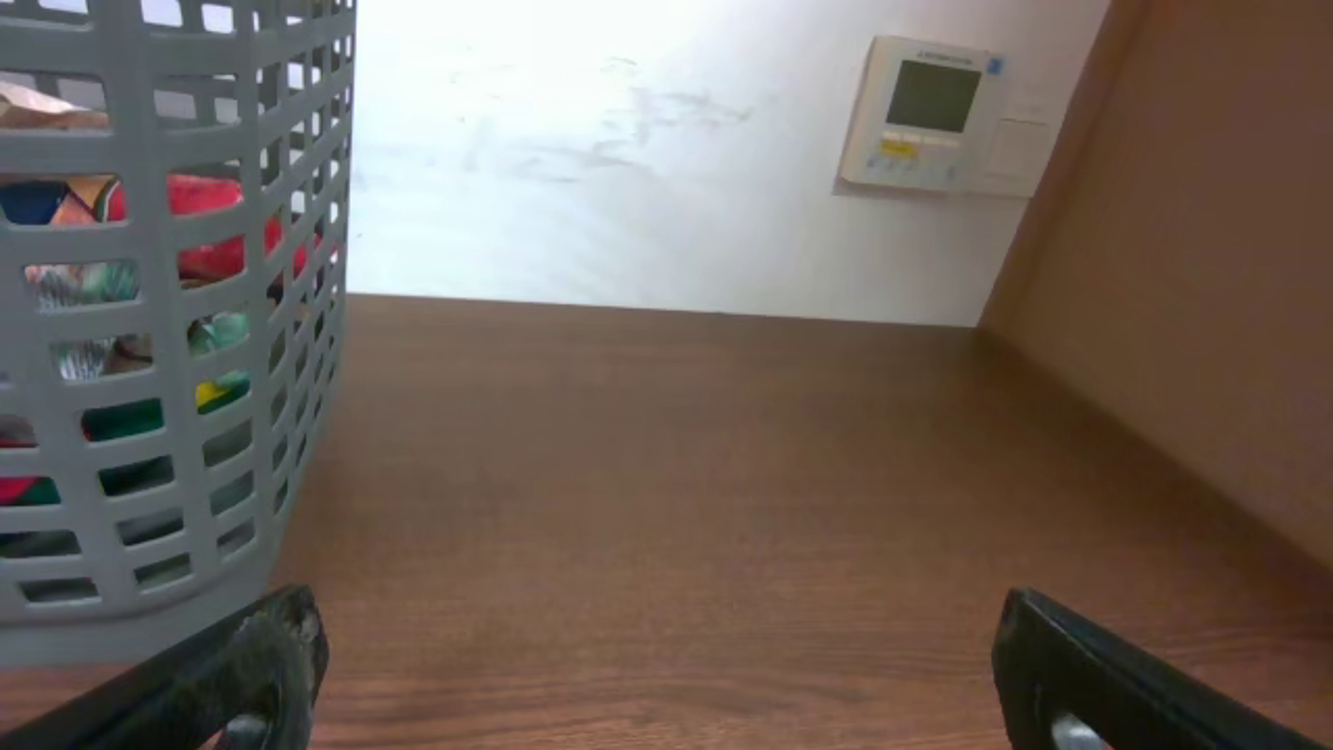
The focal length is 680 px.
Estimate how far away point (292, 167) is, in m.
0.238
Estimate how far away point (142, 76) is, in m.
0.155
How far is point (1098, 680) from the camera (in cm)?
7.3
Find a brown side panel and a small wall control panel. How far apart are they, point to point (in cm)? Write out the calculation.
Brown side panel: at (1206, 271), depth ≈ 54.0 cm
Small wall control panel: at (929, 115), depth ≈ 62.0 cm
Difference across the image ≈ 24.8 cm
Depth difference = 62.0 − 54.0 = 8.0 cm
Distance = √(difference across the image² + depth difference²) = √(24.8² + 8.0²) = 26.1 cm
